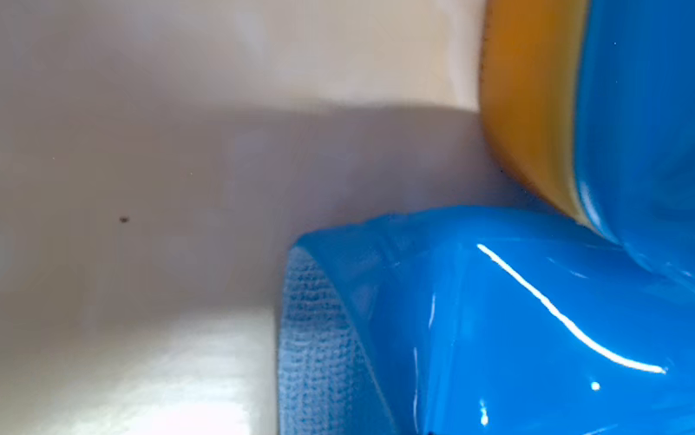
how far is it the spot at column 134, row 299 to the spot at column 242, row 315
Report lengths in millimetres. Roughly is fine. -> 19
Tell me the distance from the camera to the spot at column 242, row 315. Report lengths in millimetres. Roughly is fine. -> 112
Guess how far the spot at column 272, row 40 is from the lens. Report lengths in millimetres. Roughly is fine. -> 97
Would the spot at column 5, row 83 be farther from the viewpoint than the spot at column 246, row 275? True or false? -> false
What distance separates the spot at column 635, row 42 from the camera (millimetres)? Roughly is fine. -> 95
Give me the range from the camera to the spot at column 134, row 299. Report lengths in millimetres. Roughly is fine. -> 101
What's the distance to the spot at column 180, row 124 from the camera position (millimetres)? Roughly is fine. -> 95
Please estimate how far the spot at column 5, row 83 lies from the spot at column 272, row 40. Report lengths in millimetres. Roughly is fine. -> 38
